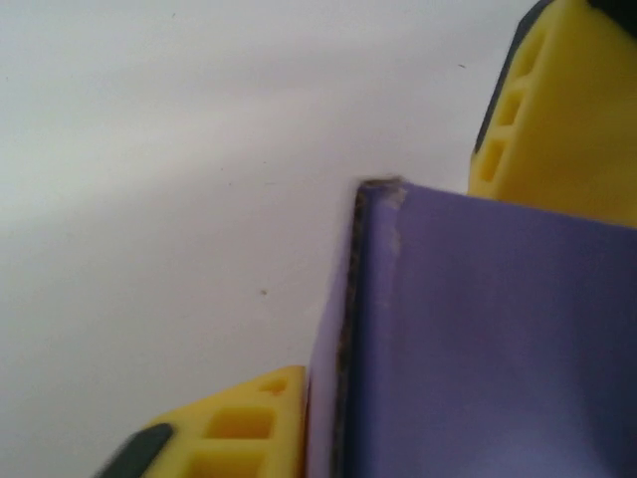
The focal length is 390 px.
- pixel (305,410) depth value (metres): 0.07
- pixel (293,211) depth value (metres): 0.18
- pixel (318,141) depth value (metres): 0.21
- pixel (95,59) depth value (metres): 0.23
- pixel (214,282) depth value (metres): 0.15
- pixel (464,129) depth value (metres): 0.24
